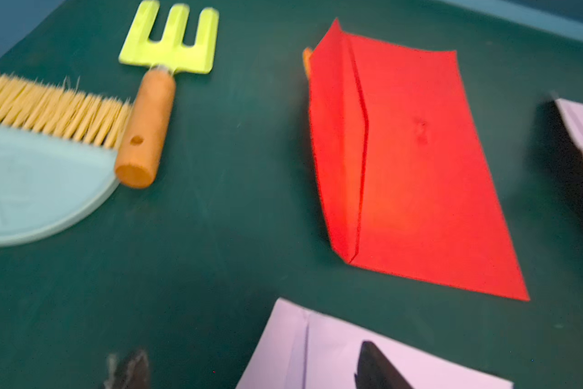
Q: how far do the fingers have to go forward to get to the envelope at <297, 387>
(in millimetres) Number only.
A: 22
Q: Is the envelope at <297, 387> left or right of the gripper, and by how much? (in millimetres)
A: 20 right
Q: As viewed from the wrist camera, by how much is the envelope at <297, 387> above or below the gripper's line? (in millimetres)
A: 56 down
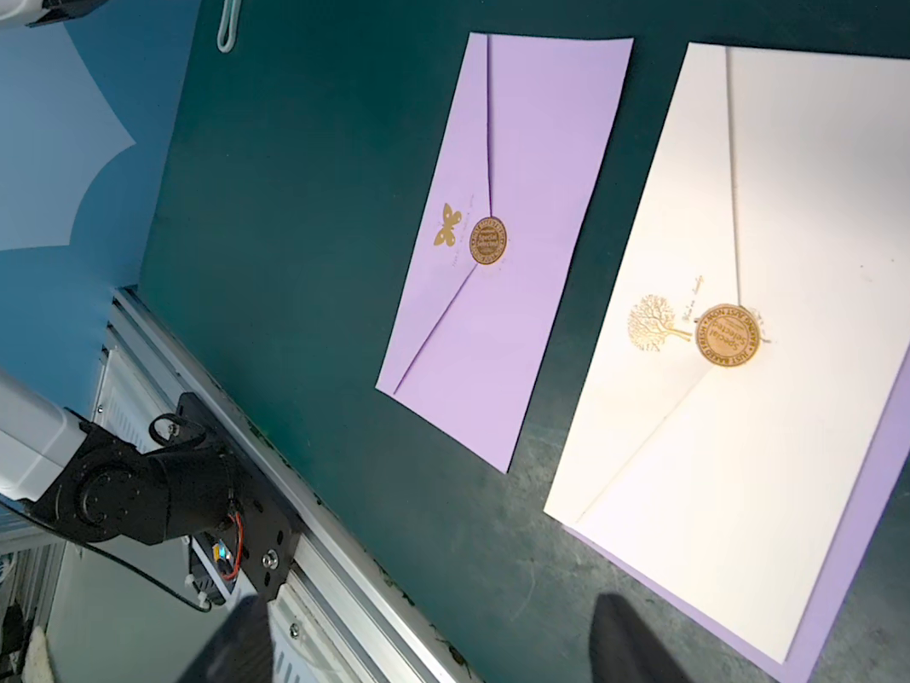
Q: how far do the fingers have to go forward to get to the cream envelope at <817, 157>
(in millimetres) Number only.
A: 171
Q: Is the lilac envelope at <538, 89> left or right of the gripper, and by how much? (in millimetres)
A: 65 right
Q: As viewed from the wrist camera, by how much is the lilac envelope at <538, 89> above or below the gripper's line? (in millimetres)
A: 46 up
